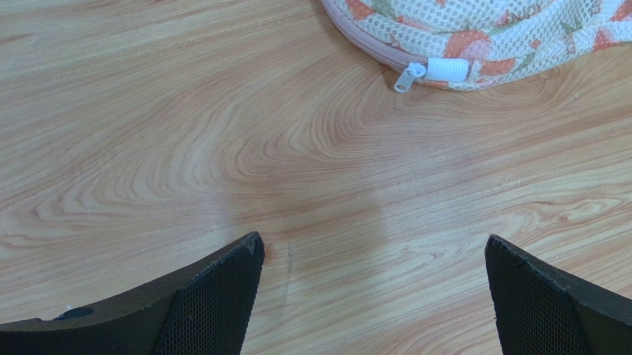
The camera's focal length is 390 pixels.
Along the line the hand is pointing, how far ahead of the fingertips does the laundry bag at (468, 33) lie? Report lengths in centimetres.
Approximately 11cm
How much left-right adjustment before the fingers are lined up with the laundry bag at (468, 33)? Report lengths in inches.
2in to the right
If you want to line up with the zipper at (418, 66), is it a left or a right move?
Right
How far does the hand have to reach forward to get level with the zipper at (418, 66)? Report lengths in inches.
Approximately 4in
